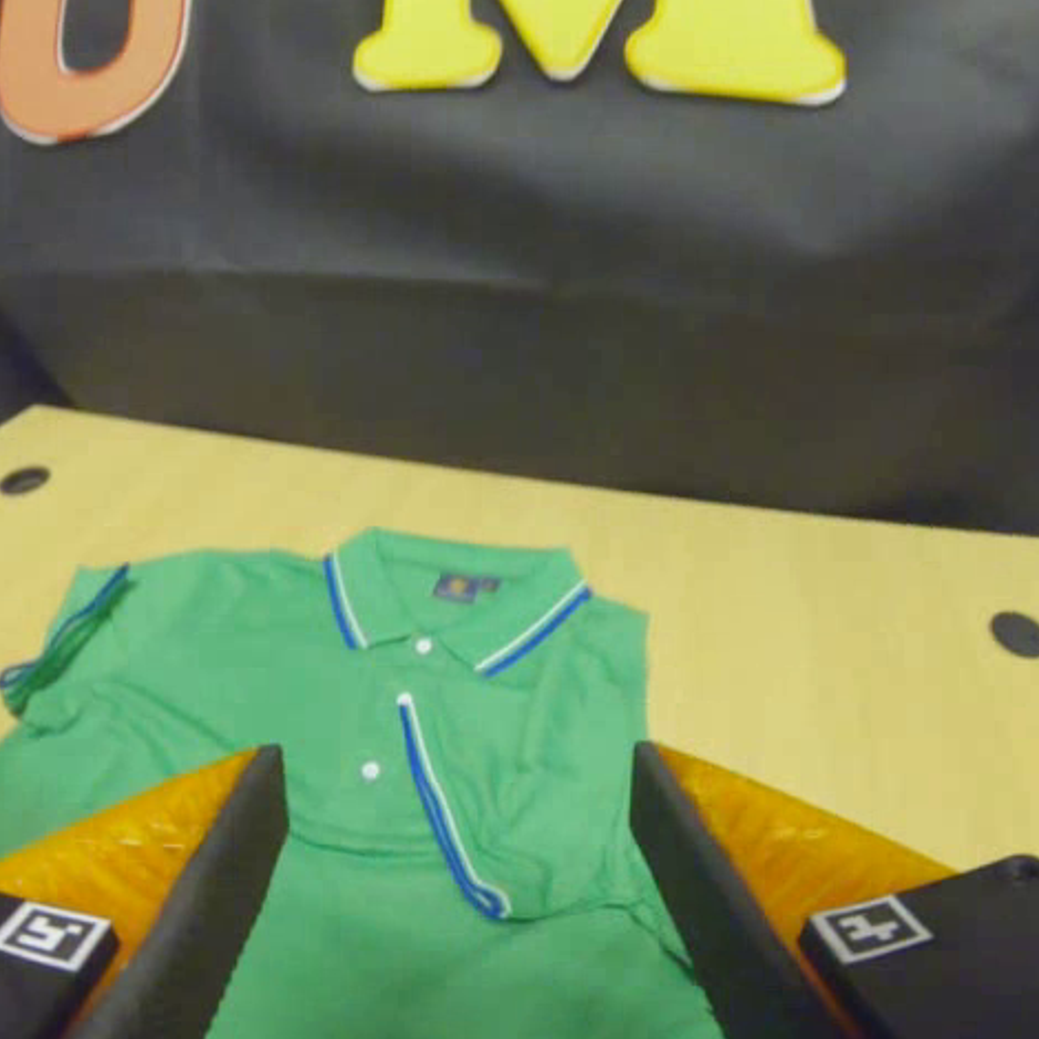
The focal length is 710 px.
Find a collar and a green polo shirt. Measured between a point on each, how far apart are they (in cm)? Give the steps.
Collar: pixel (383, 567), depth ≈ 48.7 cm
Green polo shirt: pixel (480, 849), depth ≈ 27.4 cm
Gap in the image plane ≈ 12.9 cm
Depth gap = 48.7 - 27.4 = 21.3 cm
Total distance = sqrt(gap in the image plane^2 + depth gap^2) = sqrt(12.9^2 + 21.3^2) = 24.9 cm
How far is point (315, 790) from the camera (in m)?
0.311
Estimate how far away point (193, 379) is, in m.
0.655
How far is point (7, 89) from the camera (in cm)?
52.9
